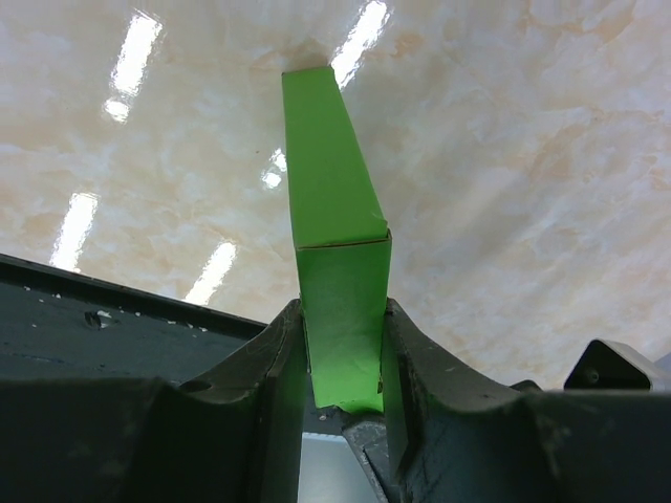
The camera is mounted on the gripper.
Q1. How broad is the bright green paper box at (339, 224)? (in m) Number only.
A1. 0.025

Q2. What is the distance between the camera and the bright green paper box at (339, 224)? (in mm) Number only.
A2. 108

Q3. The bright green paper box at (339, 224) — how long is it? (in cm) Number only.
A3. 15.1

